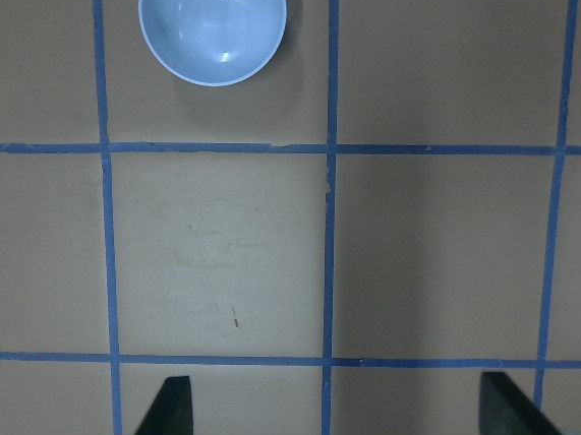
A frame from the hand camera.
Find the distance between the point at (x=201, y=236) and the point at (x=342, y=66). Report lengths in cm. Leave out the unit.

23.5

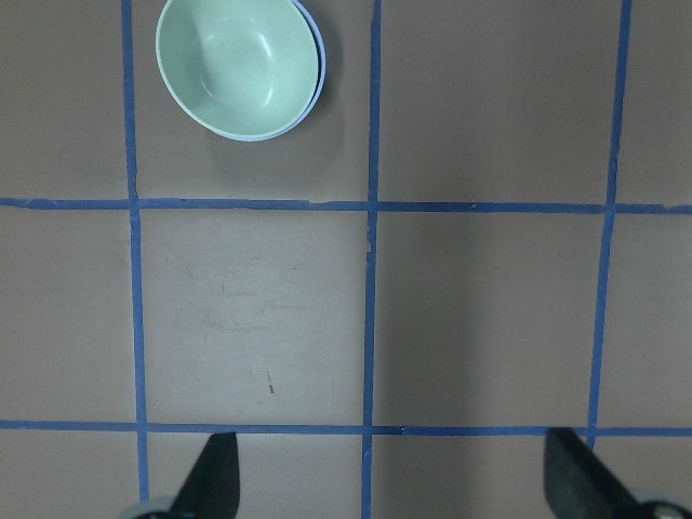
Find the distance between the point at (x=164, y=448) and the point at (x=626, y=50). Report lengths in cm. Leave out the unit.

62.8

